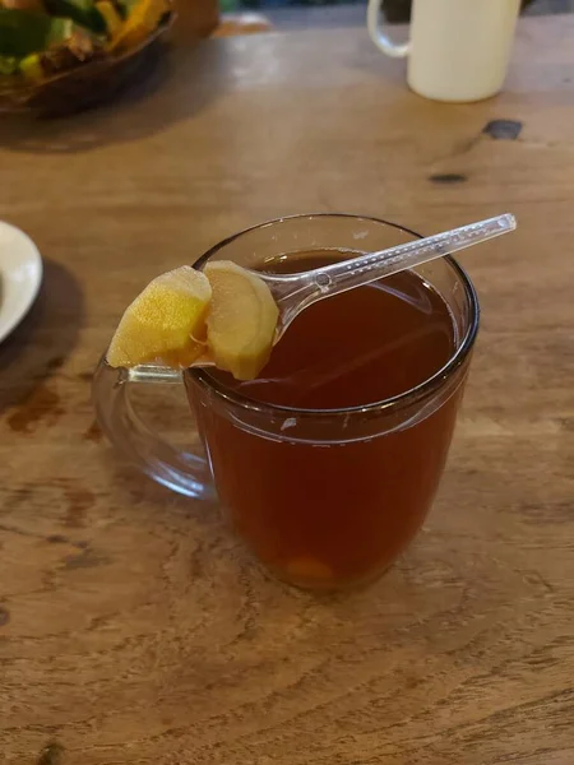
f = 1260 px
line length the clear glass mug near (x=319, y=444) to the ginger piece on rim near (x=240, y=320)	1.6 inches
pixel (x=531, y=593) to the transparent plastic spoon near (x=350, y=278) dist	4.6 inches
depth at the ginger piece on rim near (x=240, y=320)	13.6 inches
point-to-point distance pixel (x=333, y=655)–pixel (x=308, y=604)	0.9 inches
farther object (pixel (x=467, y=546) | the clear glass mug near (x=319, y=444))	pixel (x=467, y=546)
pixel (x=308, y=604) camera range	15.9 inches
